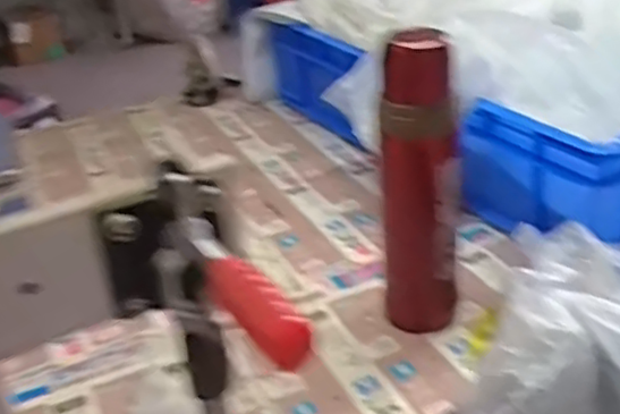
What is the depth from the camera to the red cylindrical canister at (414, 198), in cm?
65.6
